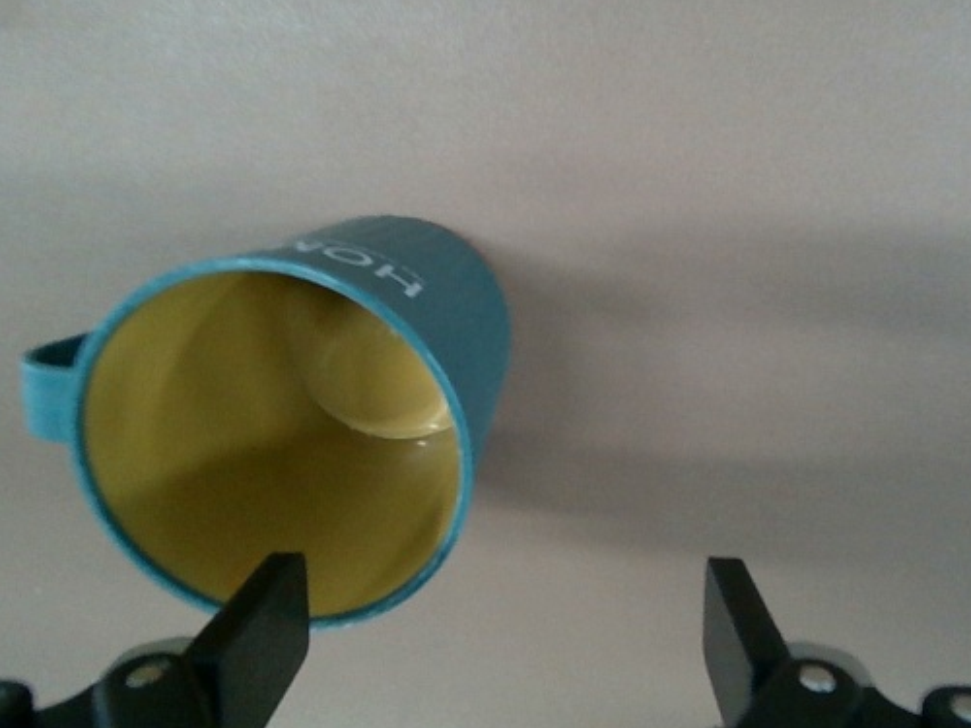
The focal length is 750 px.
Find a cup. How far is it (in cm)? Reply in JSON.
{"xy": [288, 398], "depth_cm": 23.2}
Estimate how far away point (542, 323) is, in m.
0.24
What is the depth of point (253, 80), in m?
0.23
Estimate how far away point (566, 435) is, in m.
0.25
